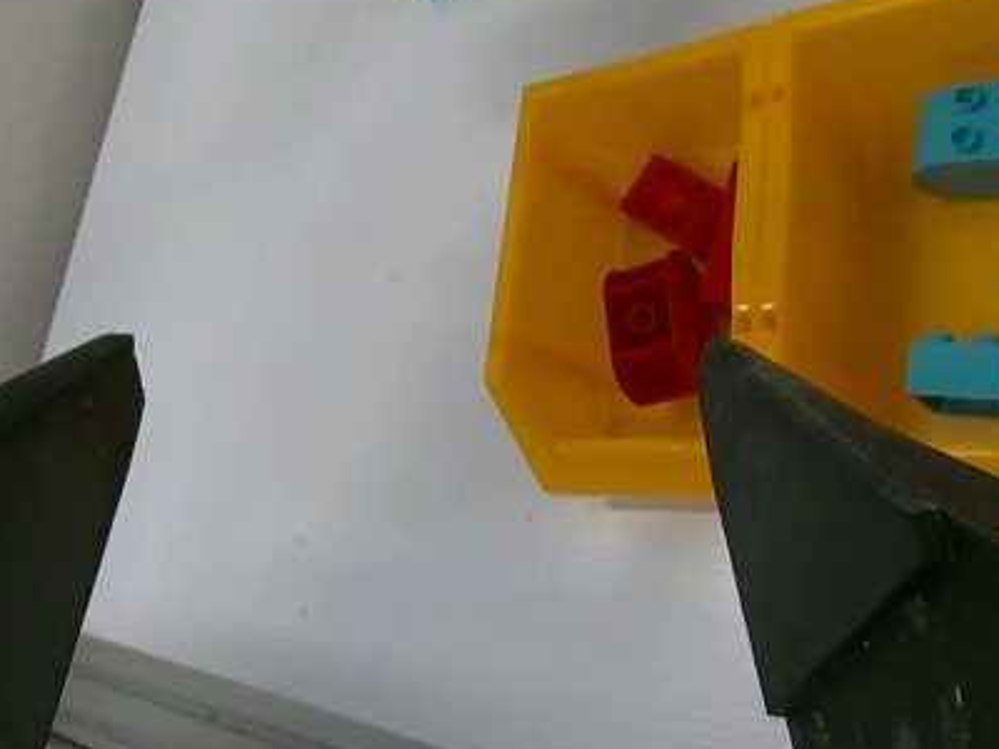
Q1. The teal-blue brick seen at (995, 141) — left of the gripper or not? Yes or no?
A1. No.

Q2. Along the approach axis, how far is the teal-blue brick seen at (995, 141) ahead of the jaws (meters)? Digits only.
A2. 0.165

